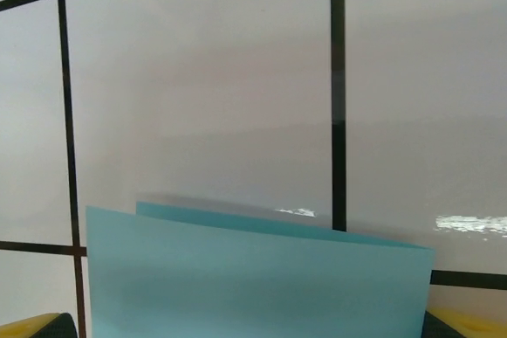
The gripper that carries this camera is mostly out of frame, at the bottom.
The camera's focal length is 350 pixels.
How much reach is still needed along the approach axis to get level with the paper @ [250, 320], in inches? Approx. 0.4 in
